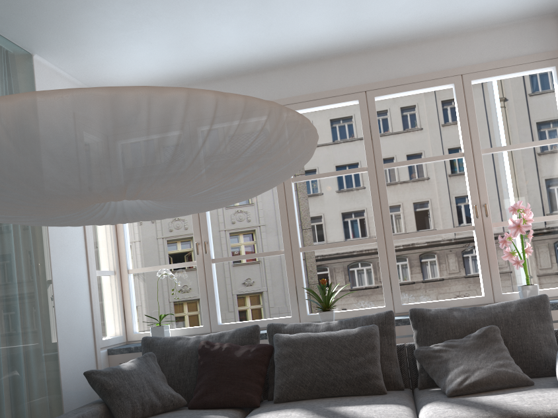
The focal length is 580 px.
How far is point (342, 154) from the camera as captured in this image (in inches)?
2390

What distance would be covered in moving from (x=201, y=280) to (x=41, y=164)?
2.97 m

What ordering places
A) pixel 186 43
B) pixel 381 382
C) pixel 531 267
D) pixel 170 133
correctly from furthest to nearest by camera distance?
pixel 531 267 > pixel 186 43 > pixel 381 382 > pixel 170 133

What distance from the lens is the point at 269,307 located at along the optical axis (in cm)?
6056

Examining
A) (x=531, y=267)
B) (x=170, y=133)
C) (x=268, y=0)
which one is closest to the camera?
(x=170, y=133)

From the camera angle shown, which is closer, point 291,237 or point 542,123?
point 291,237

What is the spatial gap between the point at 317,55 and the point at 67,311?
2.54 metres

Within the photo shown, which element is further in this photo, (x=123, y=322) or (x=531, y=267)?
(x=531, y=267)

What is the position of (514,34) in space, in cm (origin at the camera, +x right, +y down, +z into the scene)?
(167, -124, 423)

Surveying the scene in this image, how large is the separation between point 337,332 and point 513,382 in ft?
3.35

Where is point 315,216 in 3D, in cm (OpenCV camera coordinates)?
(384, 85, 6125)

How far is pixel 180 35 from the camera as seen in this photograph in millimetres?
3839

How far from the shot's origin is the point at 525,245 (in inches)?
1981

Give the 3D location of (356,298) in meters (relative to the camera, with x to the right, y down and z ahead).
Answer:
(7.85, 9.03, 58.67)

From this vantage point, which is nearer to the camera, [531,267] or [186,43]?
[186,43]

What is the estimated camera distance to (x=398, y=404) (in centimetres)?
300

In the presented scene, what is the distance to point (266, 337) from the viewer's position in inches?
157

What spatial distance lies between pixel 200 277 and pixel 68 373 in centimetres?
120

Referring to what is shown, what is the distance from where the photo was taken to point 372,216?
5906 centimetres

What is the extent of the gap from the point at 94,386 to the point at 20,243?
3.10 feet

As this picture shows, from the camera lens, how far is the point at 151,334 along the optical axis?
13.9ft

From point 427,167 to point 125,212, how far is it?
57.1 metres

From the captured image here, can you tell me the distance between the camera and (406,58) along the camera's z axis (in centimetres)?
436
